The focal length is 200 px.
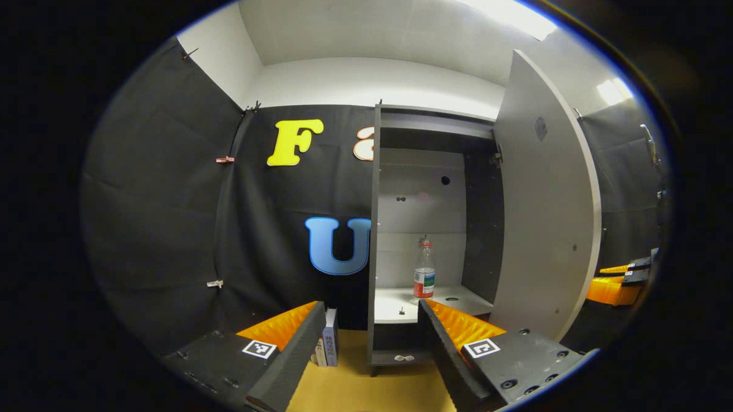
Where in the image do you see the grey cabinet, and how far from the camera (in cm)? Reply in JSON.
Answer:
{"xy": [434, 128], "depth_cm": 49.1}

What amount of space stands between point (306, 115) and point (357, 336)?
131.5 centimetres

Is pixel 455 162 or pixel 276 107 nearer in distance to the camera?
pixel 455 162

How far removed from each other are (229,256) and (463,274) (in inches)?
42.50

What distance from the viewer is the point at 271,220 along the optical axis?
0.853m

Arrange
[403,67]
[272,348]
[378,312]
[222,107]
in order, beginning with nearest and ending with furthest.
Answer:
[272,348] < [378,312] < [222,107] < [403,67]

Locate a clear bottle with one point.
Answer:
(424, 272)

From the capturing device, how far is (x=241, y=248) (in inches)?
31.76

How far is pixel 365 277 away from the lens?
834 mm

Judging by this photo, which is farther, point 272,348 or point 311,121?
point 311,121

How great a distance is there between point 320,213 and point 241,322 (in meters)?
0.846

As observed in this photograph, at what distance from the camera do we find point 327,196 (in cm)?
89.5

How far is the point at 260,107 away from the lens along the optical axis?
3.123 feet

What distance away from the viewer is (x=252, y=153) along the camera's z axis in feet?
2.858

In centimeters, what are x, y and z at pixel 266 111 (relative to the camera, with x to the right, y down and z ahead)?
(-58.4, -63.2, 92.1)

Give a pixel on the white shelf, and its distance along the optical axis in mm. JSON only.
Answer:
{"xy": [387, 304], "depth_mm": 524}

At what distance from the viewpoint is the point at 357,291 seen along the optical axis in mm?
824

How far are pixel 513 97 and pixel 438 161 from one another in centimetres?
45.0

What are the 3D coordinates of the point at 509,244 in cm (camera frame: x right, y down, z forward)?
(36.5, 11.0, 39.6)

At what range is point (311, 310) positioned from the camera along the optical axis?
0.127 metres
